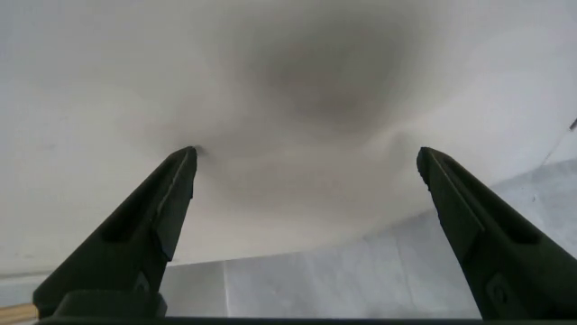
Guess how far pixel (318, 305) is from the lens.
759 millimeters.
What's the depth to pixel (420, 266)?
633 millimeters.
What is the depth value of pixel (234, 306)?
871 millimeters.
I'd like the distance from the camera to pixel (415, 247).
649 millimeters.
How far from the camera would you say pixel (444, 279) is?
601 millimeters.
